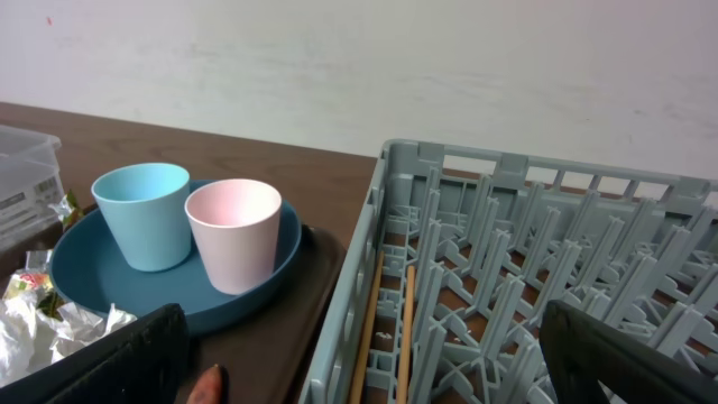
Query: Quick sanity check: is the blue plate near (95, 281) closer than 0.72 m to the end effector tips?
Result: Yes.
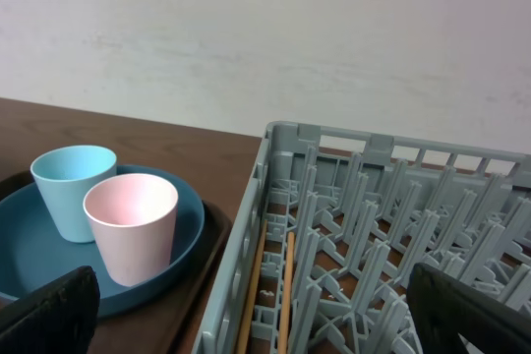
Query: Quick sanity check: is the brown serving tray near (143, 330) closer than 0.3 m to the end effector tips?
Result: Yes.
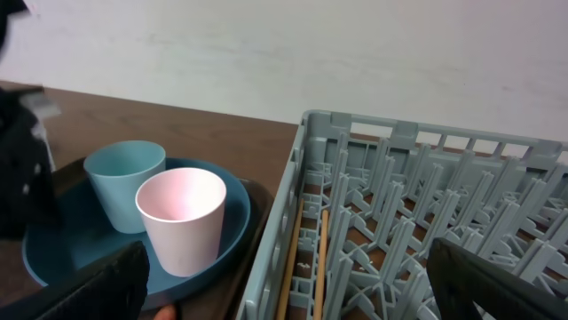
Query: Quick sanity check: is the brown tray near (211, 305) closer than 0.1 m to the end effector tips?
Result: No.
